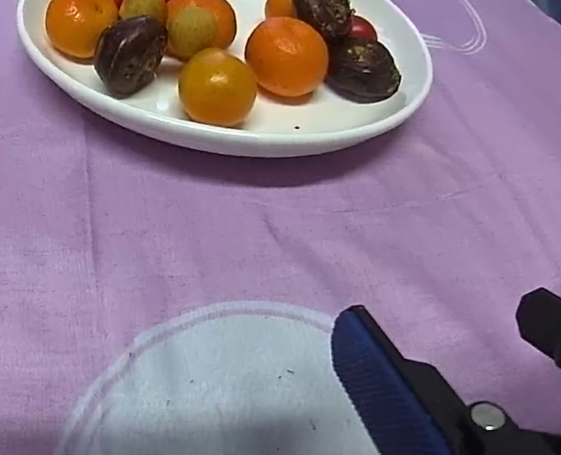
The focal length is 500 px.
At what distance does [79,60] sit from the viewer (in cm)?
24.8

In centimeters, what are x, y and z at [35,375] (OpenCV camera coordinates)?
(-8.2, 5.5, 15.4)

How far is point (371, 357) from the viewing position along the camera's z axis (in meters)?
0.10

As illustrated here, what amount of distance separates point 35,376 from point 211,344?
0.07m

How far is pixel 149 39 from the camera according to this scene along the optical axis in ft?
0.73

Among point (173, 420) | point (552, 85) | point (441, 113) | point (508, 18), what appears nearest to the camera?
point (173, 420)

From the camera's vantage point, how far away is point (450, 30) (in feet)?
1.26

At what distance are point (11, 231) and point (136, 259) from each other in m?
0.05

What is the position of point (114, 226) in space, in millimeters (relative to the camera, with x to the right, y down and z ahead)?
(-69, 0, 199)

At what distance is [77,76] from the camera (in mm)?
237

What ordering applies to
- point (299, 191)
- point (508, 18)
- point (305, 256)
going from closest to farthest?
point (305, 256), point (299, 191), point (508, 18)

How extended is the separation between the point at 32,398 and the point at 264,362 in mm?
85

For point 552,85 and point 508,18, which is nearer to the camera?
point 552,85

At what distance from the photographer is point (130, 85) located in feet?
0.76

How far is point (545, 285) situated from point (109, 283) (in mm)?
221

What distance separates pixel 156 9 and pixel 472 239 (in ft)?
0.68

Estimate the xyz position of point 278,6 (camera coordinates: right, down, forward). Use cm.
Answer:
(0.4, -14.0, 29.7)

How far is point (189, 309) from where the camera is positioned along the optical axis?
18.7cm

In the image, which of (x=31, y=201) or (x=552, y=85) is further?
(x=552, y=85)

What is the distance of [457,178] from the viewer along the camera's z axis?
27.8cm

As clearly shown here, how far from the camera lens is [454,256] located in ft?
0.79

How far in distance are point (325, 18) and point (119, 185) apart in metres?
0.16
